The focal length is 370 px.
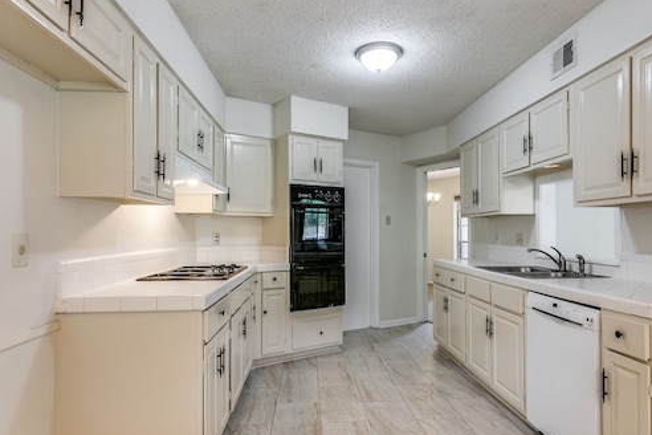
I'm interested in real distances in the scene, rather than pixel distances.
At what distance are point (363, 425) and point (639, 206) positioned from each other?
213 centimetres

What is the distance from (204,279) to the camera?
2.33 m

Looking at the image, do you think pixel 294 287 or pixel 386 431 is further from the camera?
pixel 294 287

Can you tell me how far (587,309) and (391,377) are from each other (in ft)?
5.84

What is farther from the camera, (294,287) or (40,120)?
(294,287)

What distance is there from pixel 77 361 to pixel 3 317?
1.28 ft

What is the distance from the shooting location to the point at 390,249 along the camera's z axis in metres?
4.74

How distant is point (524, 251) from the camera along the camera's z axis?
128 inches

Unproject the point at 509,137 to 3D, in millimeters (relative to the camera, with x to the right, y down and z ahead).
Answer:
(1543, -669, 3063)

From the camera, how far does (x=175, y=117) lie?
7.58ft

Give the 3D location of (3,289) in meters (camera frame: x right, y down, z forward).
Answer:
(-1.19, 0.27, 1.40)

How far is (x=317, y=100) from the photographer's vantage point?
364 centimetres

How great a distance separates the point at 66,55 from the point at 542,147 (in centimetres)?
281

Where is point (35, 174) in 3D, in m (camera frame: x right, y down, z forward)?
(-1.20, -0.18, 1.57)

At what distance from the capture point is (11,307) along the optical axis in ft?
4.70

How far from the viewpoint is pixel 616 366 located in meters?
1.57

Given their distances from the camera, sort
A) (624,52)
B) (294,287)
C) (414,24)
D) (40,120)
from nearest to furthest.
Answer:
(40,120), (624,52), (414,24), (294,287)

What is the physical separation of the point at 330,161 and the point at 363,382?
82.3 inches

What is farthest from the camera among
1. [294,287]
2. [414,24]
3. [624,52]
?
[294,287]

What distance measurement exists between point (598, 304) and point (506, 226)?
2.00 meters

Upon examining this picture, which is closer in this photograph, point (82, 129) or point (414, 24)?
point (82, 129)

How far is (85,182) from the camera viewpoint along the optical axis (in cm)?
170

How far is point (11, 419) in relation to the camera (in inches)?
55.0
